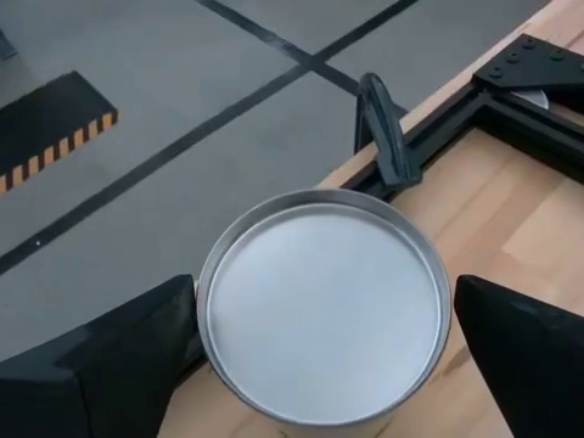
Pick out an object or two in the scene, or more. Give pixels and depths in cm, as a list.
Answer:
- tin can [321, 303]: 10.8 cm

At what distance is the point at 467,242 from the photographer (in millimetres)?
220

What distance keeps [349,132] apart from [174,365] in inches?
56.79

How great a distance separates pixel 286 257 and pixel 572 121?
0.815 ft

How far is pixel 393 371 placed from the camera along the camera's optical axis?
0.310 ft

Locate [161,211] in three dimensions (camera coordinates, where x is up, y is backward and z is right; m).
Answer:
(0.027, -1.352, -0.447)

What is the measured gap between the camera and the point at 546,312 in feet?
0.263

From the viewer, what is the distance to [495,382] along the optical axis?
89 mm

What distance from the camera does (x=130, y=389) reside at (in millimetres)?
71

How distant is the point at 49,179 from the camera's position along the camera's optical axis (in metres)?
1.493

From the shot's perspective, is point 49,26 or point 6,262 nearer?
point 6,262

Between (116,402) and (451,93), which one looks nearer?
(116,402)

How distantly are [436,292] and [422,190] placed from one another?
0.148 m

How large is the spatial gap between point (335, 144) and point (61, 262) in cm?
101.0

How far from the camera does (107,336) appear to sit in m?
0.069

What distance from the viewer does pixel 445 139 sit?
0.818 feet

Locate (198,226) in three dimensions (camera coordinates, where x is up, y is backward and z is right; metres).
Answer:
(-0.026, -1.299, -0.306)

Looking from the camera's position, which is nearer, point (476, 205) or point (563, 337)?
point (563, 337)
